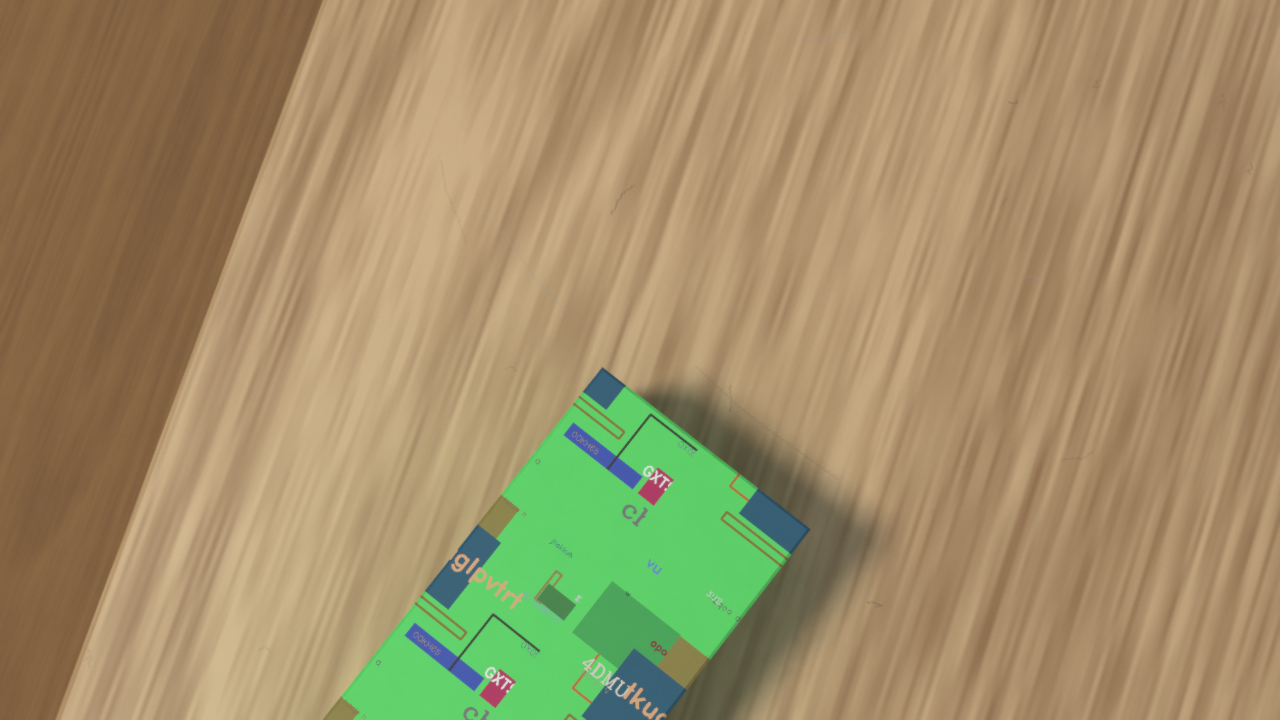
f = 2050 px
range to point [681, 515] (inches) = 22.1
point [1001, 457] depth from viewpoint (inches) = 24.9
lens-to-point [921, 203] distance (inches) = 25.3
depth reading for point [405, 646] (inches) = 21.9
point [439, 587]–point [405, 646] distance (inches) = 0.7
point [554, 570] z-depth (inches) = 22.0
